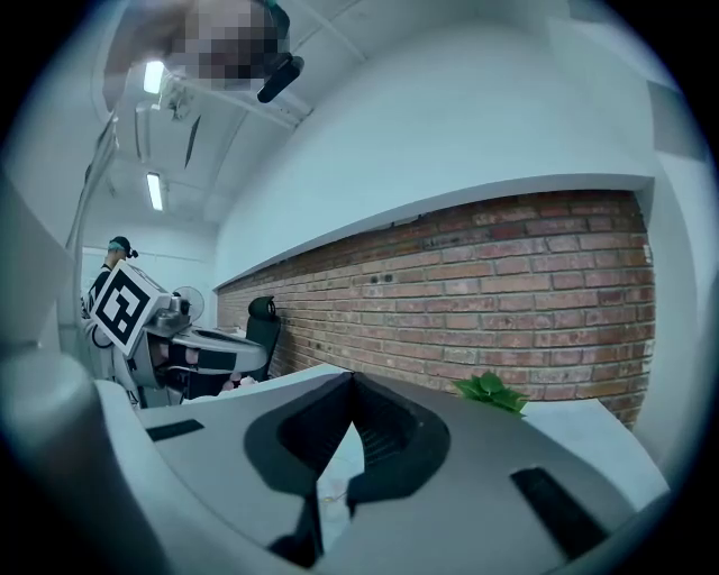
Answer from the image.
The extra depth of the surface at (x=243, y=146) over the surface at (x=411, y=134) is 42 in.
From the surface at (x=243, y=146) to the surface at (x=406, y=178) it is 97 in.
Going straight from the surface at (x=415, y=156) to the surface at (x=438, y=350) covers 28 in.
Measured from the camera, the surface at (x=210, y=256) is 126 in away.
The camera sees the surface at (x=240, y=186) at a depth of 92 in.
The surface at (x=406, y=178) appears at a camera distance of 21 in.
